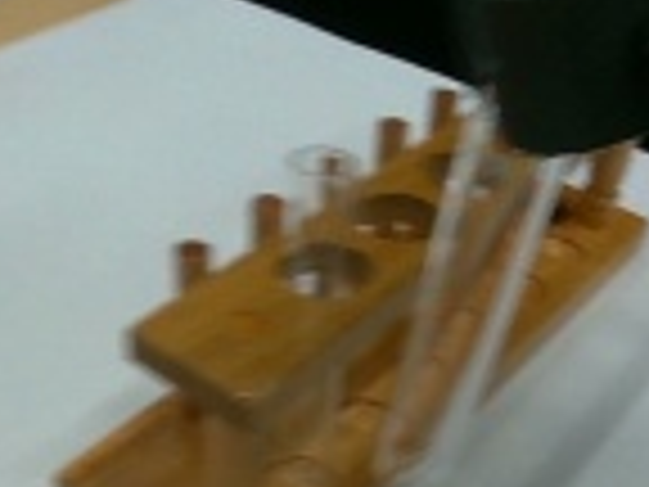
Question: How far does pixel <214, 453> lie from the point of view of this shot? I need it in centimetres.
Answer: 22.4

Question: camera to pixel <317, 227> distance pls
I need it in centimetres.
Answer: 23.3

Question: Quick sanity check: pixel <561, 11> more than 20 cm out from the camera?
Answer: No

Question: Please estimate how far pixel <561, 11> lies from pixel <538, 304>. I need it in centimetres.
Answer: 22.9

